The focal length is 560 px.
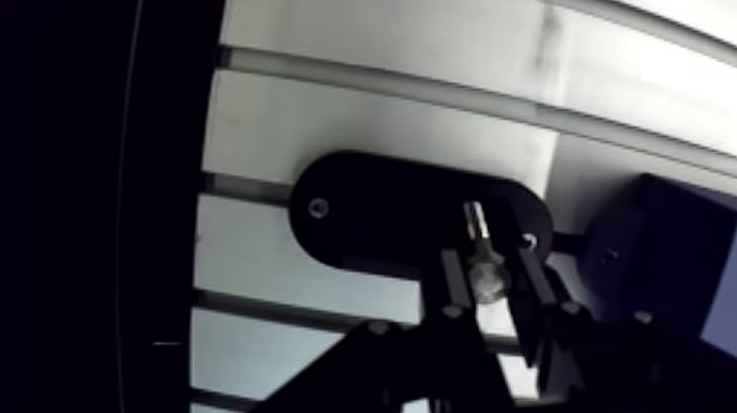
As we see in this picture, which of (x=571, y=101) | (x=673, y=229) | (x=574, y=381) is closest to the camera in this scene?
(x=574, y=381)

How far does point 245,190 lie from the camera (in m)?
0.222

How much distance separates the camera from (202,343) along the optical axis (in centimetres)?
23.3

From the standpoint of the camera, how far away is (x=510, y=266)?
0.170 m

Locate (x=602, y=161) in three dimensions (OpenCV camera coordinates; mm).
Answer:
(97, -19, 218)

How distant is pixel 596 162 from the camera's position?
219mm

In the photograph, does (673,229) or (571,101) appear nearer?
(673,229)

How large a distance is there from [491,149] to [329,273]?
0.267 ft

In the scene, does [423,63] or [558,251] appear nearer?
[423,63]

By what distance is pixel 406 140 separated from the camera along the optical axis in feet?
0.705

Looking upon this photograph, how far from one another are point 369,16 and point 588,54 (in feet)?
0.290

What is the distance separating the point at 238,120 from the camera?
211 millimetres

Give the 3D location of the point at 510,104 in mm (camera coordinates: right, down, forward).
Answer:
(56, -41, 215)

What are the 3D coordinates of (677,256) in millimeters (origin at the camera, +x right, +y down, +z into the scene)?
(114, 18, 183)

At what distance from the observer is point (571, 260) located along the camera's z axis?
22.8 centimetres

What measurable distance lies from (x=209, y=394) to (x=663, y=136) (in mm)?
235

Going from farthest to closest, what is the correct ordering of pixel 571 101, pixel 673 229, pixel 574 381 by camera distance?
1. pixel 571 101
2. pixel 673 229
3. pixel 574 381

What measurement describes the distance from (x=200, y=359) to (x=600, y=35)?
0.718ft

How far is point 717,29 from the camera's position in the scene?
204 mm

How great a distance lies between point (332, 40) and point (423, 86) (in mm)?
40

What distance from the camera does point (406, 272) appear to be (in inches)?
8.32

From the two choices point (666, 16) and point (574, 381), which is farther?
point (666, 16)

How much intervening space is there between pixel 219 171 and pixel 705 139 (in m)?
0.209
